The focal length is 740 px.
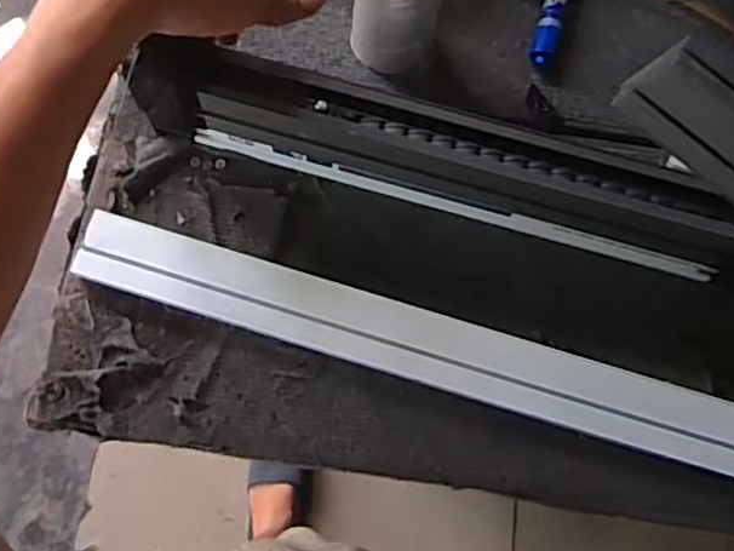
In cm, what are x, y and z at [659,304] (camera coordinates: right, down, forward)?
(20.6, 1.8, 53.9)

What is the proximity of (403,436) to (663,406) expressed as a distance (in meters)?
0.174

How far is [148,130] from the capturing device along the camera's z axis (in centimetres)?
53.6

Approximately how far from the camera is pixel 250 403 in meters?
0.501

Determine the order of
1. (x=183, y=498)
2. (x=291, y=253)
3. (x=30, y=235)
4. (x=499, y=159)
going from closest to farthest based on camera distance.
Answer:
(x=30, y=235) < (x=499, y=159) < (x=291, y=253) < (x=183, y=498)

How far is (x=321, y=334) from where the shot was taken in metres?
0.509

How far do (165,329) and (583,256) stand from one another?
0.991 ft

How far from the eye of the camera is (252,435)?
19.53 inches

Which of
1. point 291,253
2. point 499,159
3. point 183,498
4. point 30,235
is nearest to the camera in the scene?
point 30,235

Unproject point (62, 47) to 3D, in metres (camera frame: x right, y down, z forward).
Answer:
(-0.143, -0.107, 0.331)

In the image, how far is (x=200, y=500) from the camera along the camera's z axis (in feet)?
5.165

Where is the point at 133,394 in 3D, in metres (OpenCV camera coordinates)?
(-0.156, 0.077, 0.497)

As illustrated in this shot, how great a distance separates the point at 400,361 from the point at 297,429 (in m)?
0.082

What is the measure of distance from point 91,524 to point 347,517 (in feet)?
1.734

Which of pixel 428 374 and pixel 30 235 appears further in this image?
pixel 428 374

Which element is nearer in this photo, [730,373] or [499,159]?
[499,159]

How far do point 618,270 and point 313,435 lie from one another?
9.69 inches

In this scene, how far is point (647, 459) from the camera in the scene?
51.7 cm

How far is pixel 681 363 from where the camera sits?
532mm

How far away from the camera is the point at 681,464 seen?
51.0 centimetres

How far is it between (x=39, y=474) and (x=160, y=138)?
1286mm

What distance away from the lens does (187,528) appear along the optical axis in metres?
1.567
